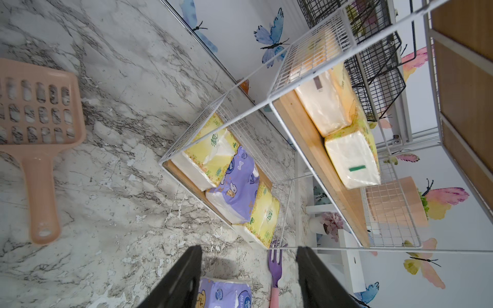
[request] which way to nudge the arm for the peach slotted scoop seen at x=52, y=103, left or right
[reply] left
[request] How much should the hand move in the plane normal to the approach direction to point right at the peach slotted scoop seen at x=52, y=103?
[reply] 24.8 cm left and 4.7 cm up
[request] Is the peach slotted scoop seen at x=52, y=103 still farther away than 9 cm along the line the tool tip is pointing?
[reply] yes
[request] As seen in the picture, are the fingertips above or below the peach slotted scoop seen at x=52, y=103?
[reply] below
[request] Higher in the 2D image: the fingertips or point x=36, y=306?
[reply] the fingertips
